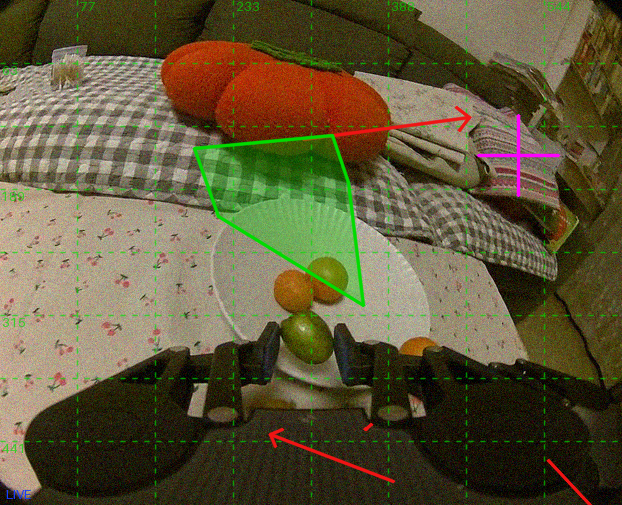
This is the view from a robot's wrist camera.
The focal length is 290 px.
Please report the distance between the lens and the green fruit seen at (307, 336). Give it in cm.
15.3 cm
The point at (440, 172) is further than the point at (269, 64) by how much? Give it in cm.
24.0 cm
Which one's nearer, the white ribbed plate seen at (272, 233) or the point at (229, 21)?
the white ribbed plate seen at (272, 233)
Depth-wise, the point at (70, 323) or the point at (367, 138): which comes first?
the point at (70, 323)
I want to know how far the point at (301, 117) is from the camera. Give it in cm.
29.3 cm
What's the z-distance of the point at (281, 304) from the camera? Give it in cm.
25.1 cm
